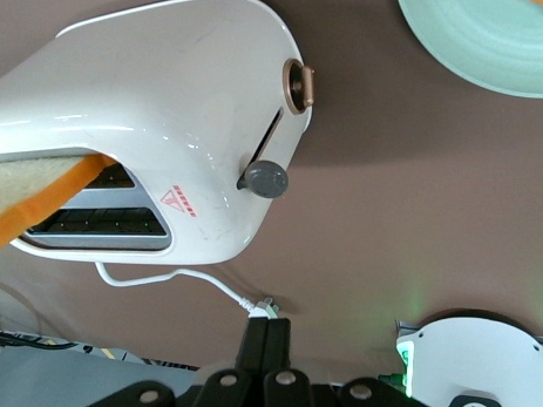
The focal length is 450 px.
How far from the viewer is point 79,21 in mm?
391

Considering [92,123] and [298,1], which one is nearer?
[92,123]

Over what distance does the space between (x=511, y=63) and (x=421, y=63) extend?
0.202 ft

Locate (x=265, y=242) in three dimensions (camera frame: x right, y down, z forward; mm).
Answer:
(-6, 44, 531)

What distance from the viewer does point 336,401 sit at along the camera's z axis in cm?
10.9

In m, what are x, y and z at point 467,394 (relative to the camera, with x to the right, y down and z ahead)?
(0.200, 0.195, 0.457)

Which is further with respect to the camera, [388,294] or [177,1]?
[388,294]

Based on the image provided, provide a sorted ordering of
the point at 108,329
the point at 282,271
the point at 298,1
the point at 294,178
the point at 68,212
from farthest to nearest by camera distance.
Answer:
the point at 108,329
the point at 282,271
the point at 294,178
the point at 68,212
the point at 298,1

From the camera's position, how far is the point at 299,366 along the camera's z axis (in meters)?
0.728

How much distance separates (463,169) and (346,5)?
0.171 meters

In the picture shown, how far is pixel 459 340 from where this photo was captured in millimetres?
493

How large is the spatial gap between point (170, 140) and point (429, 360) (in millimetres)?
421

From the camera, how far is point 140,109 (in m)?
0.230

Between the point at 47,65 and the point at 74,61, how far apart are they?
3.2 centimetres

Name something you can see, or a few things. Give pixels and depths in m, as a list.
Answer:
- toaster button [264,180]: 0.245 m

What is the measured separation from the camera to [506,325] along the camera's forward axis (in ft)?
1.582

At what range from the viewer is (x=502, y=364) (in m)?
0.466

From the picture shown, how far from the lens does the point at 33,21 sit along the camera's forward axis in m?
0.406
